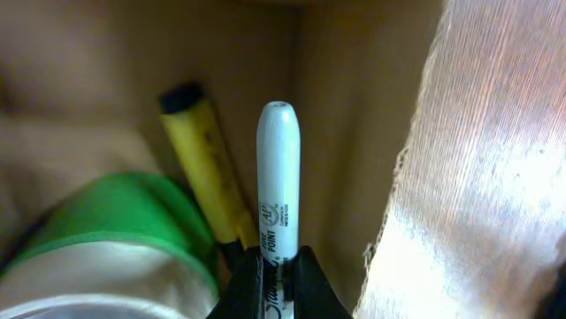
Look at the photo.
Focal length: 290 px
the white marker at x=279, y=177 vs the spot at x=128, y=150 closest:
the white marker at x=279, y=177
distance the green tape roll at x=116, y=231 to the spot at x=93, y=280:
2.0 cm
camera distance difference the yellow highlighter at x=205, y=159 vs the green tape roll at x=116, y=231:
2.5 cm
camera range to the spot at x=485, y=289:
27.3 cm
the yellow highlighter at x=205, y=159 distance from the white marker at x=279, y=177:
7.3 cm
